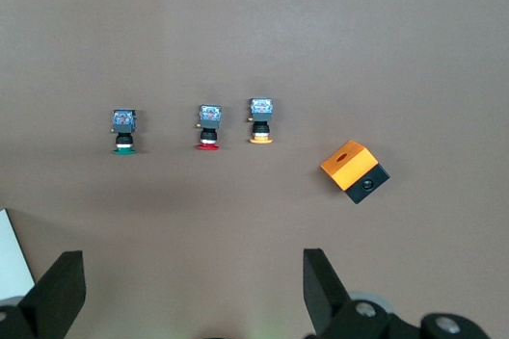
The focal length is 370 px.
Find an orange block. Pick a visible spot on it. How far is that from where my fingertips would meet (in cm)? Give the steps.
Where the fingertips would meet: pixel (193, 256), depth ≈ 16.4 cm
Orange block: pixel (352, 162), depth ≈ 59.5 cm
Forward = object depth - fingertip depth = 59.5 - 16.4 = 43.1 cm
Right of the fingertips ≈ 22.5 cm
Down from the fingertips ≈ 0.7 cm
Distance = sqrt(forward^2 + right^2 + down^2) = sqrt(43.1^2 + 22.5^2 + 0.7^2) = 48.6 cm
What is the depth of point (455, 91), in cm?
65.0
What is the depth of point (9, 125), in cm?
67.5
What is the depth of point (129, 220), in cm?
69.3
